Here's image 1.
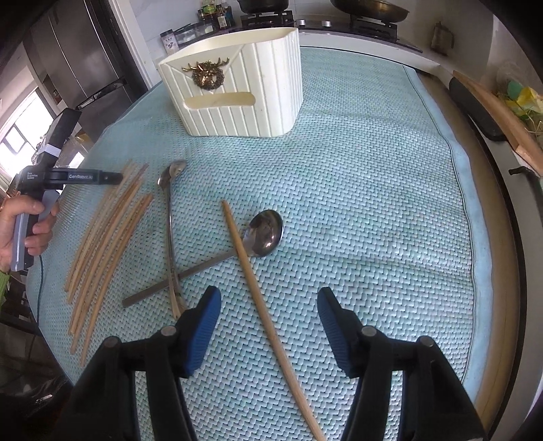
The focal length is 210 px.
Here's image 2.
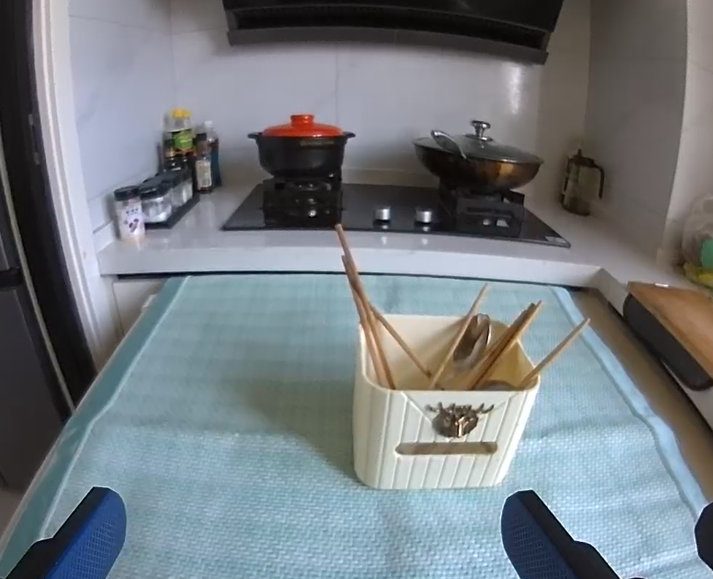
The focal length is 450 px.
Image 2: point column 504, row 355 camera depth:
17.1 inches
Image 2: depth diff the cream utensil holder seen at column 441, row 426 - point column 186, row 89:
-33.0 inches
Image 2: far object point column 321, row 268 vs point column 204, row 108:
point column 204, row 108
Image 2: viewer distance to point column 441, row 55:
47.4 inches
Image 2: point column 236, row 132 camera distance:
50.4 inches
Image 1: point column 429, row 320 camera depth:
5.0 inches
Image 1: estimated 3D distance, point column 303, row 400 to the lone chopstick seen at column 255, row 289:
3.8 inches
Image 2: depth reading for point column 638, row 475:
16.8 inches
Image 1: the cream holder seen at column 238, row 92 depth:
7.3 inches
